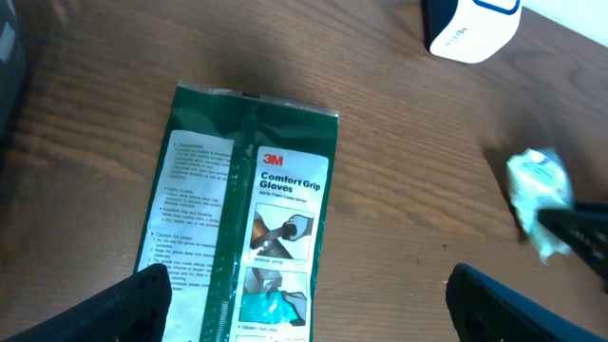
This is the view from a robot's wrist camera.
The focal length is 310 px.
So is the white barcode scanner located at (471, 25) closer to the fingertips, or the packet located at (235, 224)? Answer in JSON.
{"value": "packet"}

